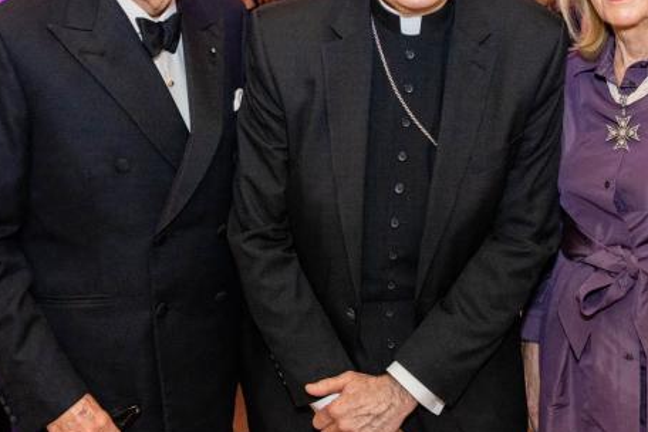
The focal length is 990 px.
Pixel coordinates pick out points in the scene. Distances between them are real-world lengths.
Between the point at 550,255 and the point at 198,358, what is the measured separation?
27.8 inches

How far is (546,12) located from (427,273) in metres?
0.57

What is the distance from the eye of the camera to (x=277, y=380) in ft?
6.35

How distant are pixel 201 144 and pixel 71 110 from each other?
0.24m

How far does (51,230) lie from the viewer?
184cm

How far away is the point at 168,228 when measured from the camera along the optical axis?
5.95ft

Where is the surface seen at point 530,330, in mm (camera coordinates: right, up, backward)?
(433, -238, -2075)

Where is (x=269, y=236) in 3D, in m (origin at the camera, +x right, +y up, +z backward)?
(-0.10, -0.04, -1.83)

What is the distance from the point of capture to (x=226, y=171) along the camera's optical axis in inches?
73.7

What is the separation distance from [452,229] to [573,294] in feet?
1.03

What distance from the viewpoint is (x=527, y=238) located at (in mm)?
1857

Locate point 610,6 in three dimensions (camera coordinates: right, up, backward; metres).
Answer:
(0.54, 0.40, -1.85)

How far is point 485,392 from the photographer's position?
1928mm

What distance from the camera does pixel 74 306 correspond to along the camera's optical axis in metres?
1.86

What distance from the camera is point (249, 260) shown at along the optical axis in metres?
1.82

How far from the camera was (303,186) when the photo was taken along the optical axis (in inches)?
71.4

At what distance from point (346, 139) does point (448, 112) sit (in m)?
0.19

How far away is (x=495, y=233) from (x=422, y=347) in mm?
263
